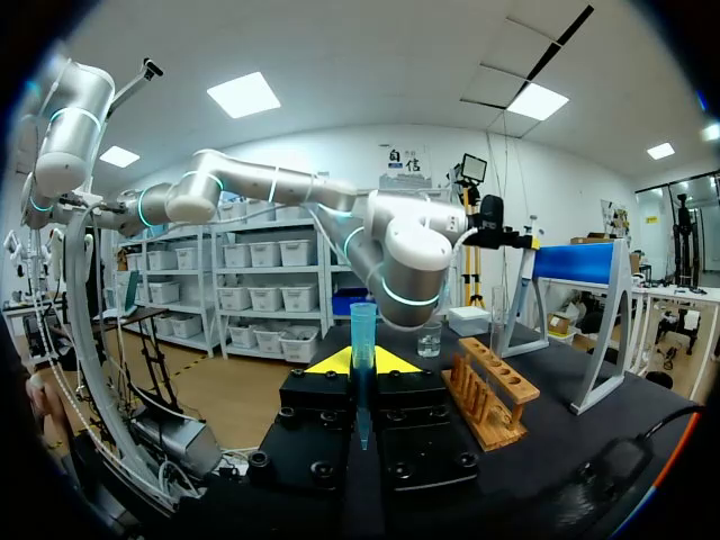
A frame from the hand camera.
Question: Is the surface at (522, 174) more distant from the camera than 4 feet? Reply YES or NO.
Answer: YES

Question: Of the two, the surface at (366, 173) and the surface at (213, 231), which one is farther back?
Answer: The surface at (366, 173)

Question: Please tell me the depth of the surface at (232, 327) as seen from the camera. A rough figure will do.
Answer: 7 feet

